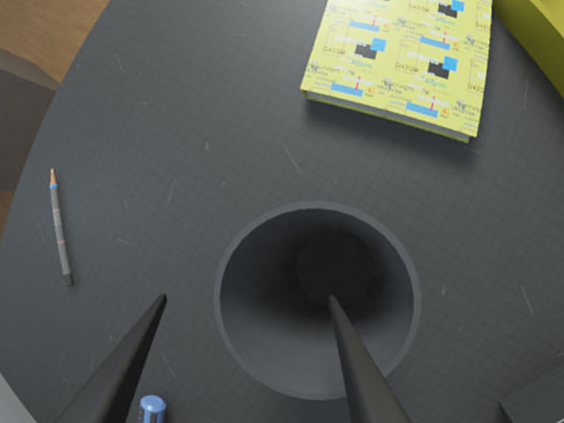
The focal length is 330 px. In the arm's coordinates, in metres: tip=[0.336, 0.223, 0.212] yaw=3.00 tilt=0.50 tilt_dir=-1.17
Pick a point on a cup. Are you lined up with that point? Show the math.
Cup: at (296, 286)
Going straight down, the gripper lands at: (303, 261)
Error right in the picture ≈ -0.004 m
Error up in the picture ≈ -0.018 m
Picture right, in the arm's axes = (cos(yaw), sin(yaw)) = (cos(3.00), sin(3.00)) = (-0.990, 0.141)
Picture up, in the arm's axes = (-sin(yaw), cos(yaw)) = (-0.141, -0.990)
Move = error right · picture right + error up · picture up = -0.004 · (-0.990, 0.141) + (-0.018) · (-0.141, -0.990) = (0.006, 0.017) m
Target = tip + move = (0.336, 0.223) + (0.006, 0.017) = (0.342, 0.240) m
Distance to move = √(0.006² + 0.017²) = 0.018 m
Lined up (within 0.02 m)? 0.018 < 0.02, so yes
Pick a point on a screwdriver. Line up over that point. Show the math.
Screwdriver: at (151, 421)
Going straight down, the gripper lands at: (303, 261)
Error right in the picture ≈ -0.129 m
Error up in the picture ≈ -0.156 m
Picture right, in the arm's axes = (cos(yaw), sin(yaw)) = (cos(3.00), sin(3.00)) = (-0.990, 0.141)
Picture up, in the arm's axes = (-sin(yaw), cos(yaw)) = (-0.141, -0.990)
Move = error right · picture right + error up · picture up = -0.129 · (-0.990, 0.141) + (-0.156) · (-0.141, -0.990) = (0.150, 0.136) m
Target = tip + move = (0.336, 0.223) + (0.150, 0.136) = (0.486, 0.359) m
Distance to move = √(0.150² + 0.136²) = 0.202 m
Lined up to begin with (within 0.02 m)? 0.202 ≥ 0.02, so no
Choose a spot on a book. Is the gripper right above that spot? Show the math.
Book: at (406, 28)
Going straight down, the gripper lands at: (303, 261)
Error right in the picture ≈ 0.081 m
Error up in the picture ≈ 0.161 m
Picture right, in the arm's axes = (cos(yaw), sin(yaw)) = (cos(3.00), sin(3.00)) = (-0.990, 0.141)
Picture up, in the arm's axes = (-sin(yaw), cos(yaw)) = (-0.141, -0.990)
Move = error right · picture right + error up · picture up = 0.081 · (-0.990, 0.141) + 0.161 · (-0.141, -0.990) = (-0.103, -0.148) m
Target = tip + move = (0.336, 0.223) + (-0.103, -0.148) = (0.233, 0.075) m
Distance to move = √((-0.103)² + (-0.148)²) = 0.180 m
Lined up (within 0.02 m)? 0.180 ≥ 0.02, so no
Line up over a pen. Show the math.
Pen: at (60, 231)
Going straight down, the gripper lands at: (303, 261)
Error right in the picture ≈ -0.249 m
Error up in the picture ≈ 0.010 m
Picture right, in the arm's axes = (cos(yaw), sin(yaw)) = (cos(3.00), sin(3.00)) = (-0.990, 0.141)
Picture up, in the arm's axes = (-sin(yaw), cos(yaw)) = (-0.141, -0.990)
Move = error right · picture right + error up · picture up = -0.249 · (-0.990, 0.141) + 0.010 · (-0.141, -0.990) = (0.245, -0.045) m
Target = tip + move = (0.336, 0.223) + (0.245, -0.045) = (0.581, 0.178) m
Distance to move = √(0.245² + (-0.045)²) = 0.249 m
Lined up to begin with (within 0.02 m)? 0.249 ≥ 0.02, so no
